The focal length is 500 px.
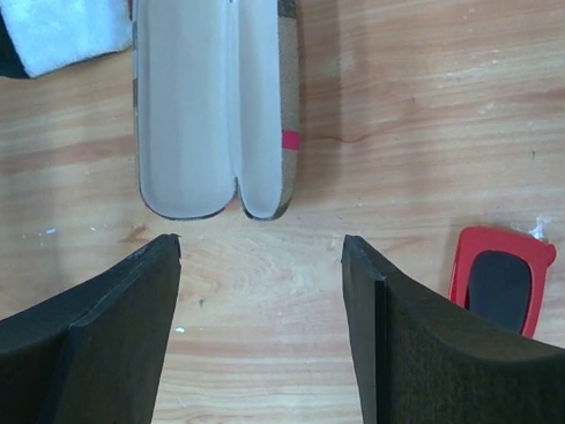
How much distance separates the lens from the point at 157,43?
284 millimetres

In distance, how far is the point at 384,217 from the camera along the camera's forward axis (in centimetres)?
28.9

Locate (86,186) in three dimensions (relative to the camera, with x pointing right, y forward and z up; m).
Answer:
(-0.141, 0.355, 0.019)

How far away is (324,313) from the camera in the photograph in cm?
30.4

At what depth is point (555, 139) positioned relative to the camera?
0.258 meters

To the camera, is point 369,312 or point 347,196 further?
point 347,196

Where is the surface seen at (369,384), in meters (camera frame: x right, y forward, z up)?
(0.019, 0.108, -0.037)

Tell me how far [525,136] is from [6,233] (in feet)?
1.204

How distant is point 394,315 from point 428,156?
8.14 inches

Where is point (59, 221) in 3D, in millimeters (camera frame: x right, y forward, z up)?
(-164, 364, -7)

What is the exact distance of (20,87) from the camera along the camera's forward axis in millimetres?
369

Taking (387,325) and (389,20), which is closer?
(387,325)

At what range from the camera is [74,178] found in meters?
0.357

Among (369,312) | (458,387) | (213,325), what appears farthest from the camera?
(213,325)

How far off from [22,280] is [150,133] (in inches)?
7.21

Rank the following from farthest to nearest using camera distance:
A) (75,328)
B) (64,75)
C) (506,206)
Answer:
(64,75)
(506,206)
(75,328)

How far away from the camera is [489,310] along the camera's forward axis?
0.825 feet

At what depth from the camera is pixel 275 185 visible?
26.6cm

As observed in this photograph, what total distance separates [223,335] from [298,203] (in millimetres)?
100

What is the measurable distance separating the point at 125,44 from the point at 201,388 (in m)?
0.235

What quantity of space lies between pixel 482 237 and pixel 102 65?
0.273 meters

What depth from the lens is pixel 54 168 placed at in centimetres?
36.3

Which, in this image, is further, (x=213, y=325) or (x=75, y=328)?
(x=213, y=325)
